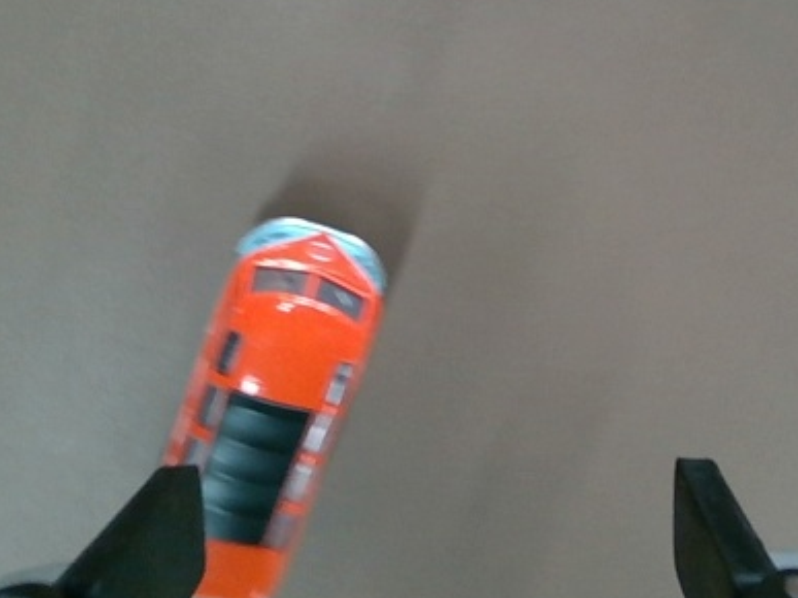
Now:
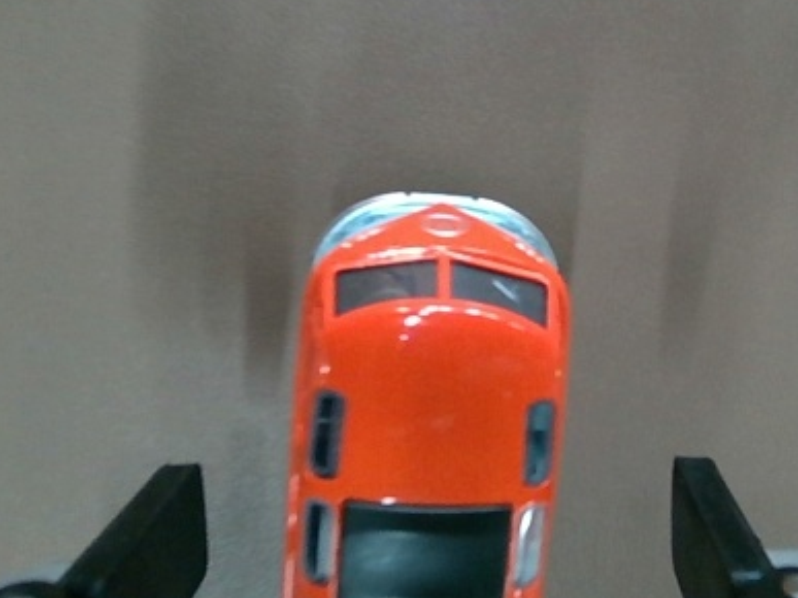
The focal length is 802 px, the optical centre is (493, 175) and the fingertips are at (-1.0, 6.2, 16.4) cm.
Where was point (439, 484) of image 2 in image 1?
[280, 392]
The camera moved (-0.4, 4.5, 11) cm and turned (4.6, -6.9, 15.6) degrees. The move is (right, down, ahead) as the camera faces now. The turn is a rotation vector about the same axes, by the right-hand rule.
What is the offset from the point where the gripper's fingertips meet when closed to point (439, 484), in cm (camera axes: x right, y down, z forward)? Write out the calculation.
Same point in image 1: (280, 392)
Lens distortion: small, but the shift is too small to rely on once the turn is undone
Estimated depth ≈ 12.4 cm
Right of the camera = (x - centre x) × depth / focal length = (439 - 493) × 12.4 / 802 = -0.8 cm
Down from the camera = (y - centre y) × depth / focal length = (484 - 175) × 12.4 / 802 = 4.8 cm
From the fingertips = (right, down, depth) - fingertips = (-0.8, 4.8, 12.4) - (-1.0, 6.2, 16.4) = (0.2, -1.4, -4.0) cm
Is that point where the fingertips would close? maybe
